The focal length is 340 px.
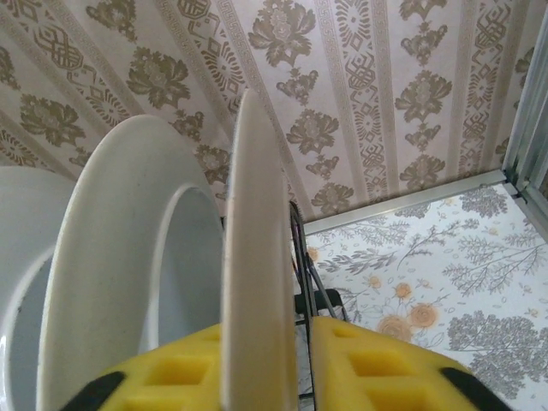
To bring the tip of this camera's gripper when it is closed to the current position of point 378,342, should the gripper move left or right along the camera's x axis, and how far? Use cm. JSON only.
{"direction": "right", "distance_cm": 2.1}

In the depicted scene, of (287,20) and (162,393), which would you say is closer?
(162,393)

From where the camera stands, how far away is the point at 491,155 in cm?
49.7

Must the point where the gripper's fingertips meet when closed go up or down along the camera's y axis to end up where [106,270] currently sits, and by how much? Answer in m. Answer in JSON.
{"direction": "up", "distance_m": 0.017}

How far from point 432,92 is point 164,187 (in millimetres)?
379

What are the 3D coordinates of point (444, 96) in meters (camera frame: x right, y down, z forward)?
(0.209, -0.135, 0.412)

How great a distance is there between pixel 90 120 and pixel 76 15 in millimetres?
116

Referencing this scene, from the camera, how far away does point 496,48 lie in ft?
1.216

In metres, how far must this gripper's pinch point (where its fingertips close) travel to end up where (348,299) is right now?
0.380

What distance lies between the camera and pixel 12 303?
0.447 ft

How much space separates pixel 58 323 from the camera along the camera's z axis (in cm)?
7.7

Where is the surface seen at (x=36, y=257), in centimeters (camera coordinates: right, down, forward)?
(-11.1, 2.4, 15.2)

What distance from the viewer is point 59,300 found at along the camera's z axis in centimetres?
7.8

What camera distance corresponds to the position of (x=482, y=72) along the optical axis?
39.1cm

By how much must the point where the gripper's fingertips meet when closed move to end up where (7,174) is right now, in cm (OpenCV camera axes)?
(-13.8, -5.1, 7.5)

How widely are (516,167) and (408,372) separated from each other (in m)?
0.544

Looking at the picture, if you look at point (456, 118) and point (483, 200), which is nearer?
point (456, 118)

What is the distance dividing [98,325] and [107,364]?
10 millimetres

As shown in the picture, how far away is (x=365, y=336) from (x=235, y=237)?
3.9 cm

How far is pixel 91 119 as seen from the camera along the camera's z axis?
0.386 metres

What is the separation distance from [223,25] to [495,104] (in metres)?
0.354

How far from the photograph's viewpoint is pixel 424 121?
0.438 m

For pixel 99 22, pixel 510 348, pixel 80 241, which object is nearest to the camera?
pixel 80 241

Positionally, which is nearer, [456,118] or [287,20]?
[287,20]

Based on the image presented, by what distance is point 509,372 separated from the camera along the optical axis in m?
0.348

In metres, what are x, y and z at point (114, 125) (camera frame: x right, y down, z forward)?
(-0.193, -0.095, 0.395)

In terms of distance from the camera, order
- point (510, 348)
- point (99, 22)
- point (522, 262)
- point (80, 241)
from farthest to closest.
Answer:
point (522, 262)
point (510, 348)
point (99, 22)
point (80, 241)
